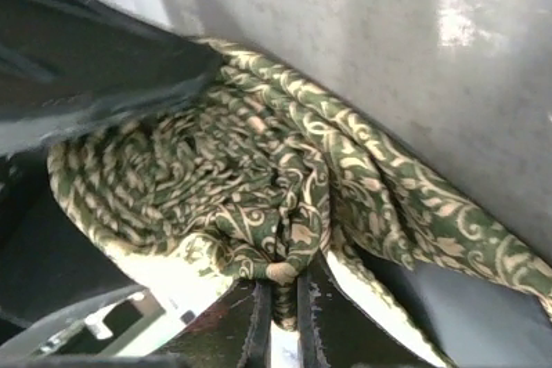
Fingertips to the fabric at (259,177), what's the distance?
Distance from the claw tips to the fabric at (259,177) is estimated at 35 mm.

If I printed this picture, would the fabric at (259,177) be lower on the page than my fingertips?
No.

